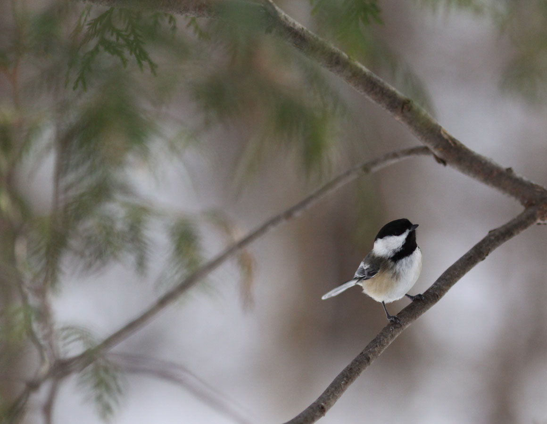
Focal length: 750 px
Is the breadth of the bird smaller than 5 inches? (Y/N)
Y.
What distance separates the bird from the camera? Round it. Use a full sentence.
The range from the camera to the bird is 26 inches.
